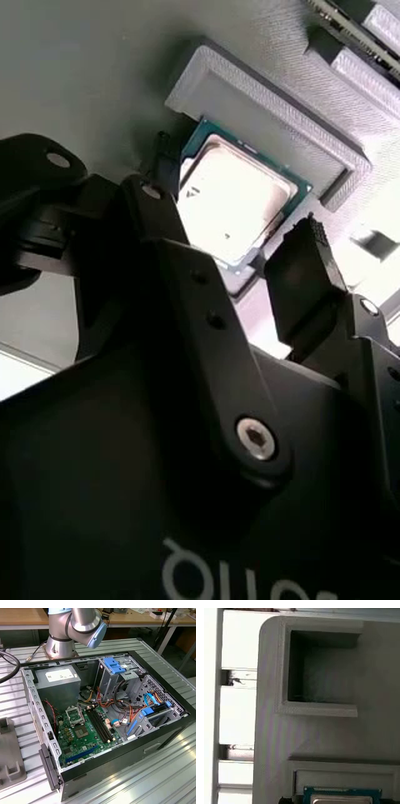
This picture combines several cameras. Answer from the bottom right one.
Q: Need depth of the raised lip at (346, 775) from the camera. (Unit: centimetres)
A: About 15.6 centimetres.
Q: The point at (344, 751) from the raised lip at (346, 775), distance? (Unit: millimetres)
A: About 14 millimetres.
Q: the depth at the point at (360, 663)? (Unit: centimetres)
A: About 16.3 centimetres.
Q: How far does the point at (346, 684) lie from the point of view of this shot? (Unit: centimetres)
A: About 16.4 centimetres.
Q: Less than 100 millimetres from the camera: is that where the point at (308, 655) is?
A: Nope.
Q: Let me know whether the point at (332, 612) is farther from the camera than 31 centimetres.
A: Nope.
